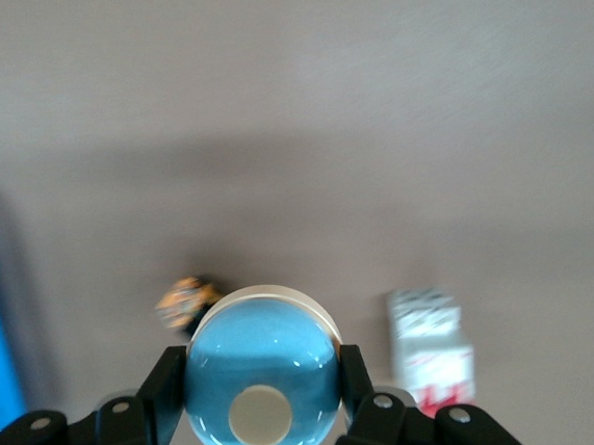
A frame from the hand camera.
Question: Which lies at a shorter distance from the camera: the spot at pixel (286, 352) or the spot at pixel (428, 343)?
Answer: the spot at pixel (286, 352)

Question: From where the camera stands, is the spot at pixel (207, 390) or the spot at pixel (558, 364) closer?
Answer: the spot at pixel (207, 390)

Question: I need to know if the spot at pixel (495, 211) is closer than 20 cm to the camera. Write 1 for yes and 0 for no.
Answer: 0

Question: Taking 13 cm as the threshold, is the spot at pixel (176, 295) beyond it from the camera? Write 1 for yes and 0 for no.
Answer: 1

